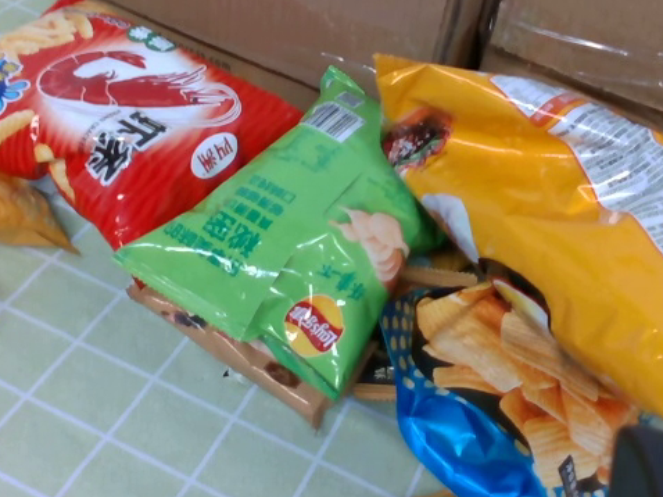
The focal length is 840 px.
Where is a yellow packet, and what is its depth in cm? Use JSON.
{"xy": [576, 204], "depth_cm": 37.5}
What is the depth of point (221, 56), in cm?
58.0
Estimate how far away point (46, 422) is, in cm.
40.9
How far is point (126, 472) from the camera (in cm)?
39.7
